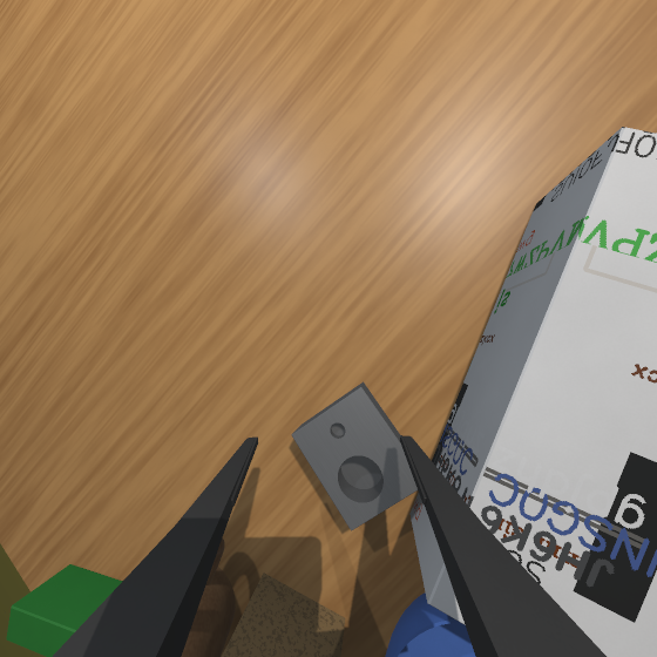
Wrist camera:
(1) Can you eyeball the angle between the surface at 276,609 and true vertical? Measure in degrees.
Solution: 0 deg.
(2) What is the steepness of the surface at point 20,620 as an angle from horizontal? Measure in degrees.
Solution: 0 deg.
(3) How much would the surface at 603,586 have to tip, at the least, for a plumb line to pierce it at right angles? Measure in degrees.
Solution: 0 deg.
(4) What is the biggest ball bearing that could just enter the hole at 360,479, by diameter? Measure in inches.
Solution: 1.1 inches.
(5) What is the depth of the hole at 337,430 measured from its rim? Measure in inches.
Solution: 0.2 inches.
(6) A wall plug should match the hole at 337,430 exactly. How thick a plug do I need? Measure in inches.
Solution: 0.4 inches.
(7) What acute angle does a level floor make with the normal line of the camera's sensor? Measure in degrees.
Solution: 79 deg.
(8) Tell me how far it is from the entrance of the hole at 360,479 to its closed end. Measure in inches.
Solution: 0.6 inches.
